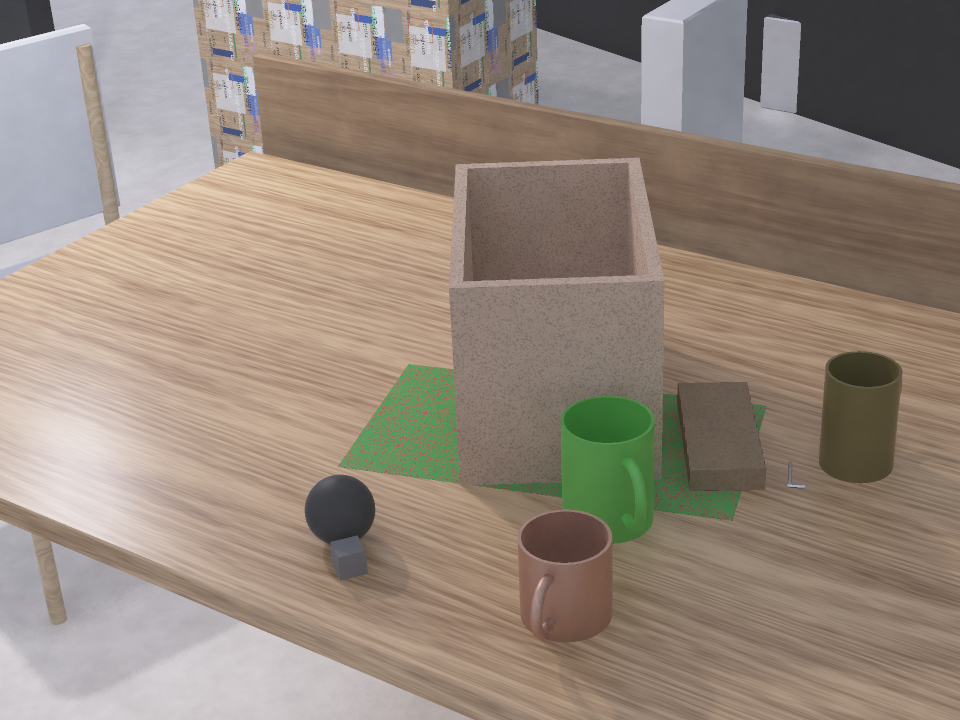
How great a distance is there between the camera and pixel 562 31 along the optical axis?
5.290m

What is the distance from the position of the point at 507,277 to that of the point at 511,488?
0.308 m

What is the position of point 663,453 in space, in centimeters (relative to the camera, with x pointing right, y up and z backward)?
(18.7, -9.5, -164.5)

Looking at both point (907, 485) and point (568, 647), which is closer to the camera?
point (568, 647)

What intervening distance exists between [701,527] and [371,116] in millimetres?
1000

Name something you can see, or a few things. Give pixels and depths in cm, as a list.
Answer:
- mug (609,467): 147.1 cm
- cube (349,557): 147.4 cm

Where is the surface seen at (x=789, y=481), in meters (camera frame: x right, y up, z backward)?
(0.304, -0.119, -1.585)

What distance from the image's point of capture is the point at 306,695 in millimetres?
2521

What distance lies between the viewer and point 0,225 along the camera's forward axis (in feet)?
9.197

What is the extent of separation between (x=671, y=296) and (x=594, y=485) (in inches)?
20.38

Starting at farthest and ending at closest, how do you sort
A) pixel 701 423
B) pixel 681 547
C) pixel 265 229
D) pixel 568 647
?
pixel 265 229 → pixel 701 423 → pixel 681 547 → pixel 568 647

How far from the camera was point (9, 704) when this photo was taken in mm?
2532

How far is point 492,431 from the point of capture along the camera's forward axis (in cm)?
157.9

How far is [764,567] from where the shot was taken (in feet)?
4.829

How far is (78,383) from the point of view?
1824 mm

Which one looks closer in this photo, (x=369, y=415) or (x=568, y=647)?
(x=568, y=647)

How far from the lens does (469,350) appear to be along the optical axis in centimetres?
153.5

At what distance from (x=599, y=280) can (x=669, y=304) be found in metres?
0.443
